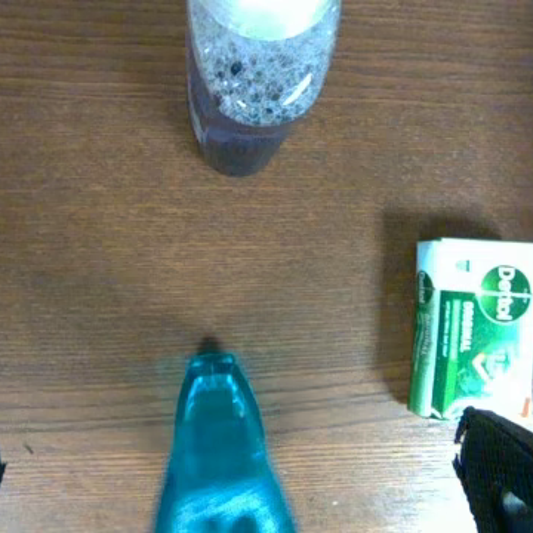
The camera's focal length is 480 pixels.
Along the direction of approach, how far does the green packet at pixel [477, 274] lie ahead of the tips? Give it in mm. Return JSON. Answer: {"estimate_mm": 131}
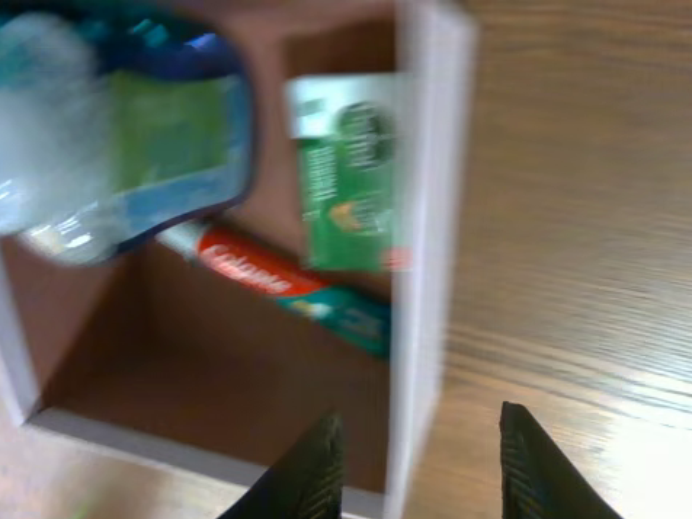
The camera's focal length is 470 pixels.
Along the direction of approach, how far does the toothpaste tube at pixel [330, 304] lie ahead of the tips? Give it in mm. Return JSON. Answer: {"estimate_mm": 148}
